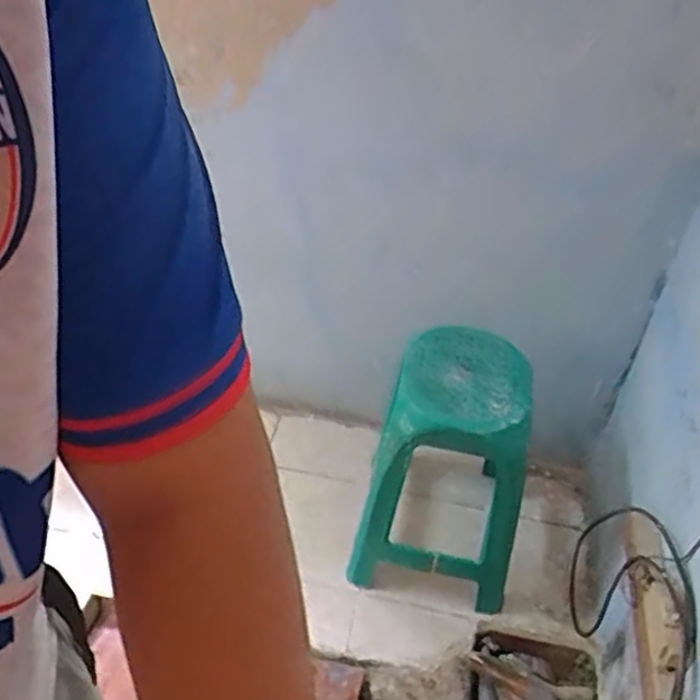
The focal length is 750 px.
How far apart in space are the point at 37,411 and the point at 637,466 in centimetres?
139.6

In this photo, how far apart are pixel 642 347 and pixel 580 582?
0.514 m

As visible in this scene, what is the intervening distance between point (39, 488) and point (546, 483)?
161.7 cm

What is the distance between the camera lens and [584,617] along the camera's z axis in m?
1.491

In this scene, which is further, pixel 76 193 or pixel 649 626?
pixel 649 626

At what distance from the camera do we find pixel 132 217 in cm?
26.3

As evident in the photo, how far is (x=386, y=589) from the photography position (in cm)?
150.6

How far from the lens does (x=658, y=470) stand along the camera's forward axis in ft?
4.426

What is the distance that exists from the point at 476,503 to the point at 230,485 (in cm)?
145.2

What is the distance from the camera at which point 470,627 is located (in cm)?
150.0

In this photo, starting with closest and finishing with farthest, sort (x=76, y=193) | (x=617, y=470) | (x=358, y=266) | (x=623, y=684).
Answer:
(x=76, y=193) < (x=623, y=684) < (x=617, y=470) < (x=358, y=266)

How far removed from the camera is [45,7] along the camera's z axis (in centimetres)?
22.7

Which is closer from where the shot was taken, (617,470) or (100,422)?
(100,422)

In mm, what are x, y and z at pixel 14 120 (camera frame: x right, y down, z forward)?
(-104, -71, 233)

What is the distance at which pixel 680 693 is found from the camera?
103.9 cm

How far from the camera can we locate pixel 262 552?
312mm

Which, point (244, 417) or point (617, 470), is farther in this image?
point (617, 470)

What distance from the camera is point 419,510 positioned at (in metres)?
1.754

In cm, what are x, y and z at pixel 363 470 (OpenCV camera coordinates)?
(3.3, 29.9, 184.5)

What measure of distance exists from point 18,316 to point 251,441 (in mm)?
110

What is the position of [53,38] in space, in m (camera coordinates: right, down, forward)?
(-0.091, -0.095, 0.230)

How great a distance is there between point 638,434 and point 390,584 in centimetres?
58.6

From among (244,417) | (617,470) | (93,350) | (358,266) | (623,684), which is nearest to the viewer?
(93,350)
